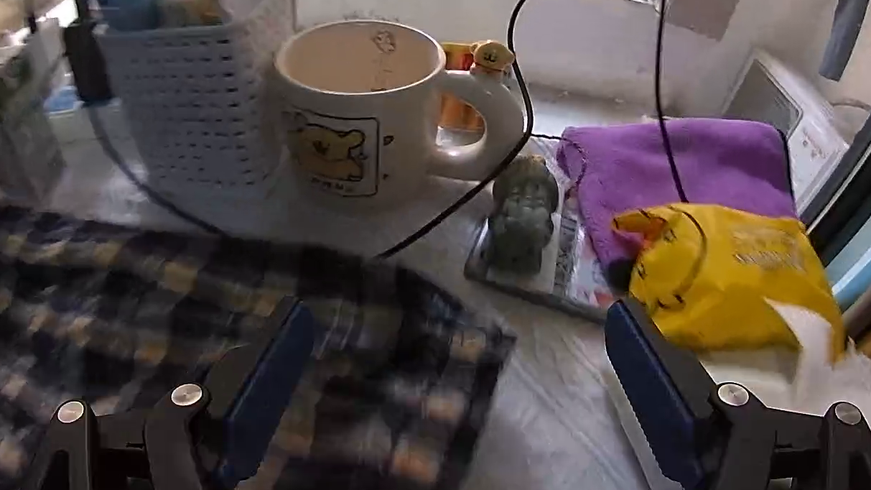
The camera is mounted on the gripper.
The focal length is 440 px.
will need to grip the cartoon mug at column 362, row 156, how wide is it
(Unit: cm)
About 12.2 centimeters
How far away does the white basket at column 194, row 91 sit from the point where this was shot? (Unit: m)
About 0.192 meters
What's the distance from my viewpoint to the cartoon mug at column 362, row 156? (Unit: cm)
About 22.5 centimeters
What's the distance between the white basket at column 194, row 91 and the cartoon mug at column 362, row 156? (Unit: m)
About 0.095 meters
